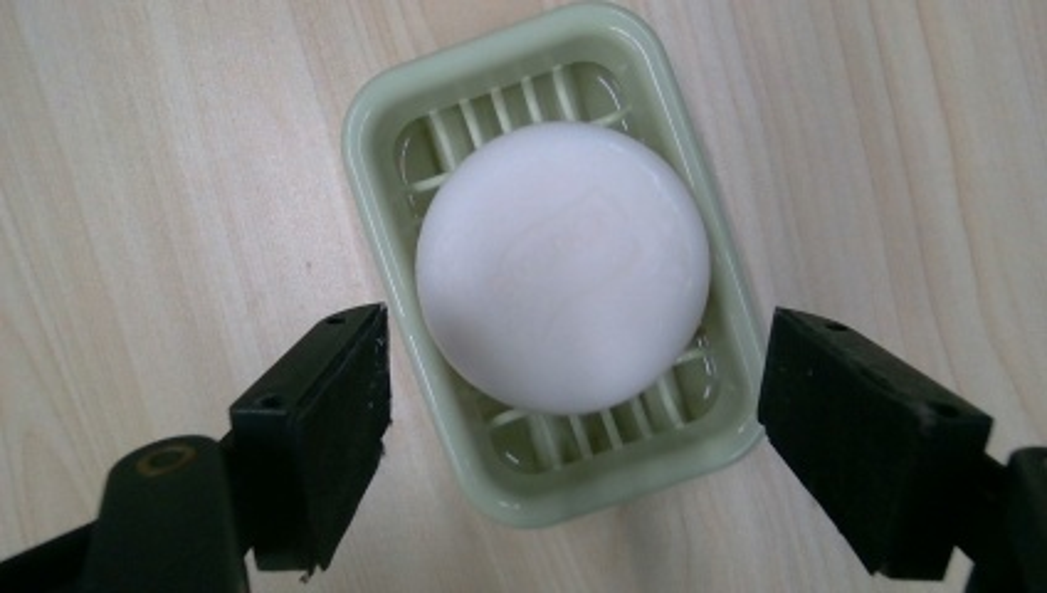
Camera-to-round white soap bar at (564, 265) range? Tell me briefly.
About 11.1 centimeters from the camera.
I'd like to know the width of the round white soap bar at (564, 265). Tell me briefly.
6.2 centimeters, roughly.
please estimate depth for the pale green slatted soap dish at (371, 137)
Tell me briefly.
It's roughly 13.3 centimeters from the lens.
